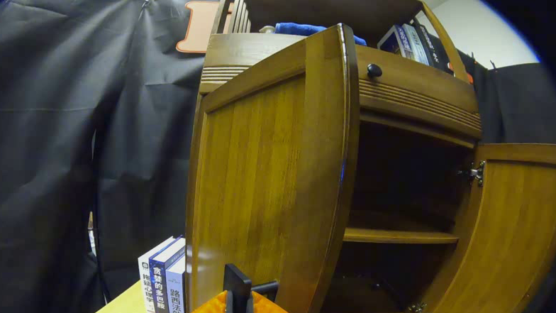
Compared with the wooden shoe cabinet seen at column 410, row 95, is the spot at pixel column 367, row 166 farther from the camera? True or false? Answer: true
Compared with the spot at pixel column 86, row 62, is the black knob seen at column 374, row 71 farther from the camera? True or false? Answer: false
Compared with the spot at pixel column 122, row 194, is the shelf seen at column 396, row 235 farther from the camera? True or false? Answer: false
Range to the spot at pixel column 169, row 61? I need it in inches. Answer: I'd estimate 26.5 inches.
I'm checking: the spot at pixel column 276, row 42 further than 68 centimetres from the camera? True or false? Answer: false
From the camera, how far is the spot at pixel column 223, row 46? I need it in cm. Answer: It's about 33.6 centimetres away.
